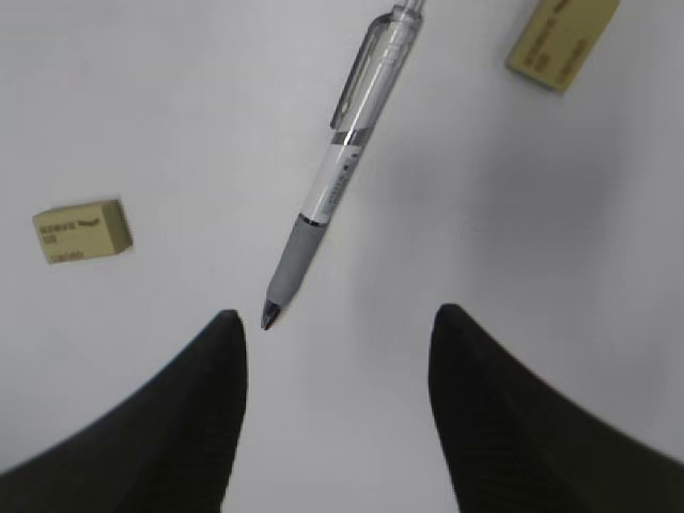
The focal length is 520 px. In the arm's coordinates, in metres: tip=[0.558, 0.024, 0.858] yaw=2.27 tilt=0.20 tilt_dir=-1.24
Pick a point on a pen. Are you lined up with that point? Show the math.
Pen: at (336, 187)
Spot straight below the gripper: (378, 220)
Gap right in the picture ≈ -0.016 m
Gap up in the picture ≈ 0.014 m
Picture right, in the arm's axes = (cos(yaw), sin(yaw)) = (cos(2.27), sin(2.27)) = (-0.644, 0.765)
Picture up, in the arm's axes = (-sin(yaw), cos(yaw)) = (-0.765, -0.644)
Move = gap right × picture right + gap up × picture up = -0.016 × (-0.644, 0.765) + 0.014 × (-0.765, -0.644) = (0.000, -0.021) m
New position = tip + move = (0.558, 0.024) + (0.000, -0.021) = (0.558, 0.003) m
Length of the move = √(0.000² + (-0.021)²) = 0.021 m
Lined up (within 0.02 m)? 0.021 ≥ 0.02, so no
